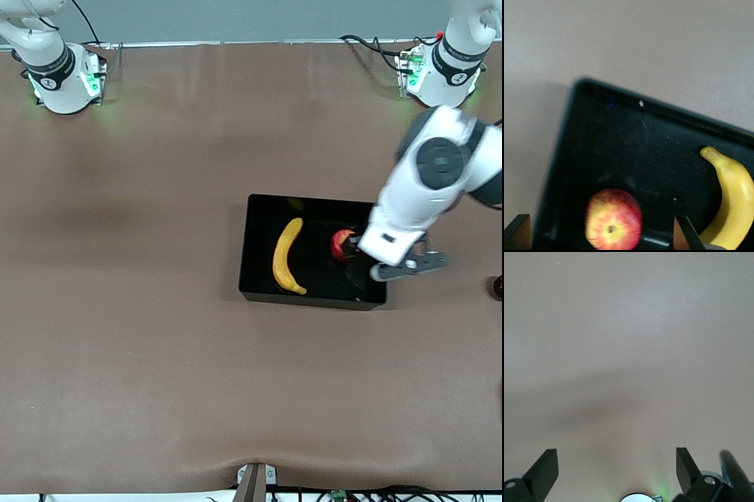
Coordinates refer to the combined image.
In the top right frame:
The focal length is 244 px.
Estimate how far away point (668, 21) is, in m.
0.296
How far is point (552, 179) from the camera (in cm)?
24.5
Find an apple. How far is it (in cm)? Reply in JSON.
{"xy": [612, 220], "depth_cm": 27.0}
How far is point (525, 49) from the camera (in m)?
0.304
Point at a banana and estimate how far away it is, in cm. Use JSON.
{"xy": [734, 201], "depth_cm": 29.1}
